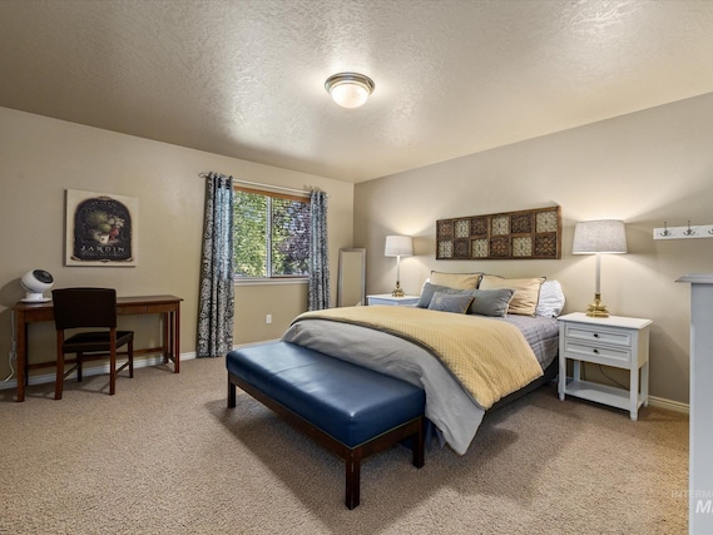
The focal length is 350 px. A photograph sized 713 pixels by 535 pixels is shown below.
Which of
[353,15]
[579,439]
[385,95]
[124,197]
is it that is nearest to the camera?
[353,15]

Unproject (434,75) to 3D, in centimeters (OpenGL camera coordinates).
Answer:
(54, 133, -245)

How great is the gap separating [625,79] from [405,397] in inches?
104

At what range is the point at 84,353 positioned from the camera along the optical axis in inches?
128

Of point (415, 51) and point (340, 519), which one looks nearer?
point (340, 519)

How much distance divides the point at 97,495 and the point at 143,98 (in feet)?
9.04

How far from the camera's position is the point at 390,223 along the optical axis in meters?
5.20

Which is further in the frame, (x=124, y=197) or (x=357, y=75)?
(x=124, y=197)

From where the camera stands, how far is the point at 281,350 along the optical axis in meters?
2.71

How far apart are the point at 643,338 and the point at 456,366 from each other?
1.77 metres

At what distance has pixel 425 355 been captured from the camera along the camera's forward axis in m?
2.10

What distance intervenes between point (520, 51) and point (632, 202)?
1778 mm

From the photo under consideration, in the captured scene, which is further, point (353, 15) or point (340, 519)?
point (353, 15)

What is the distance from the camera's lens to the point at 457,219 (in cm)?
432

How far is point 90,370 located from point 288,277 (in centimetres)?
241

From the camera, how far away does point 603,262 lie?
3177 mm

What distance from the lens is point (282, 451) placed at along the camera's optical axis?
213 cm

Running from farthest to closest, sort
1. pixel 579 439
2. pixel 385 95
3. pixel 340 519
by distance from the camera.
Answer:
pixel 385 95 > pixel 579 439 > pixel 340 519

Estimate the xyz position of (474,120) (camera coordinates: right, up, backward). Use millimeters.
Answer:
(1078, 1338, -3206)

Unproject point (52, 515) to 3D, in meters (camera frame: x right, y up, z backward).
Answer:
(-1.35, -1.10, -1.59)

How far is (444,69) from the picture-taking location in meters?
2.37

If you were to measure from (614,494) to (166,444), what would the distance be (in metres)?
2.52

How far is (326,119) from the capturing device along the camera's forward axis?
323 cm
